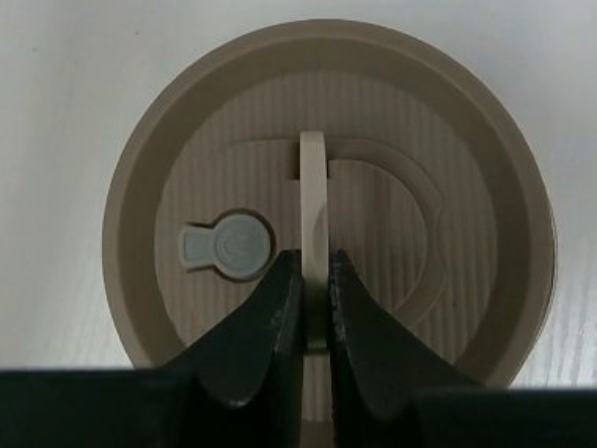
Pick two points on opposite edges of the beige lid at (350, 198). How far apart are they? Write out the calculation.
True size ~ 10.4 cm
Opposite edges: (112, 185), (548, 210)
Size in pixels = sqrt((548 - 112)**2 + (210 - 185)**2) = 437 px
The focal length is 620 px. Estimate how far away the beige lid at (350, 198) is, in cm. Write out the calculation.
Distance from the camera = focal length * true size / size in pixels = 620 * 10.4 / 437 = 14.8 cm
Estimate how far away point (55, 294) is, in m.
0.25
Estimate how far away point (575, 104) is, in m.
0.23
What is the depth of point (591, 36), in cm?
23.0
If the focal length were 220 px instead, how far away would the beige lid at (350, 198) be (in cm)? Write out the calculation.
Distance from the camera = focal length * true size / size in pixels = 220 * 10.4 / 437 = 5.2 cm
